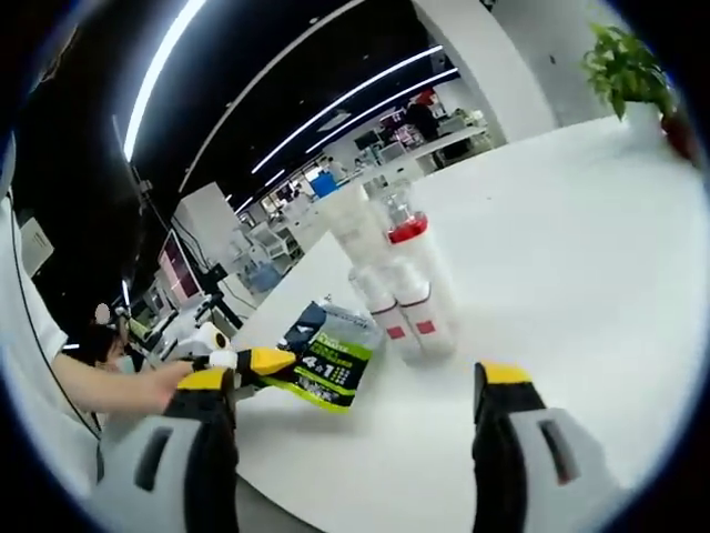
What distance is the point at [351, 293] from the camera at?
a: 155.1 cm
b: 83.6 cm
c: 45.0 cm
c: 45.0 cm
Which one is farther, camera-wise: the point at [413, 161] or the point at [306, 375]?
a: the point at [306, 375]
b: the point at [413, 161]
b: the point at [413, 161]
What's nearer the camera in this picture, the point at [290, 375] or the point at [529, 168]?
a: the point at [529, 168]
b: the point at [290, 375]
b: the point at [290, 375]
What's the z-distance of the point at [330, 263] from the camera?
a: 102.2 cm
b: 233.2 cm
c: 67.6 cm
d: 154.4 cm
c: 67.6 cm
